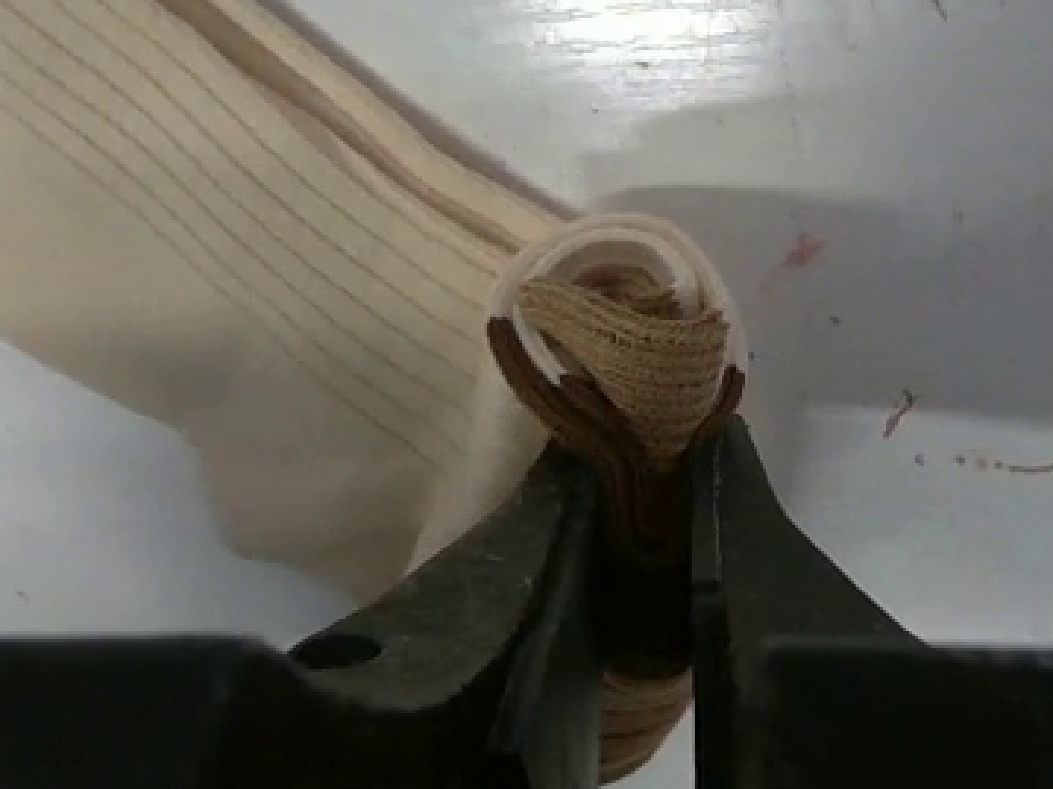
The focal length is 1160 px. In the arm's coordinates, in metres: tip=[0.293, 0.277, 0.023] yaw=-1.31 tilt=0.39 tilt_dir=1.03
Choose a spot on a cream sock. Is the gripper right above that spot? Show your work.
Cream sock: pixel (7, 83)
Going straight down, the gripper lands at: (686, 379)
Gap right in the image ≈ -0.097 m
Gap up in the image ≈ 0.034 m
Image right, in the arm's axes = (cos(yaw), sin(yaw)) = (cos(-1.31), sin(-1.31)) = (0.258, -0.966)
Image up, in the arm's axes = (-sin(yaw), cos(yaw)) = (0.966, 0.258)
Move = gap right * image right + gap up * image up = -0.097 * (0.258, -0.966) + 0.034 * (0.966, 0.258) = (0.008, 0.102) m
Target = tip + move = (0.293, 0.277) + (0.008, 0.102) = (0.301, 0.379) m
Length of the move = sqrt(0.008^2 + 0.102^2) = 0.102 m
Lined up (within 0.02 m)? 0.102 >= 0.02, so no
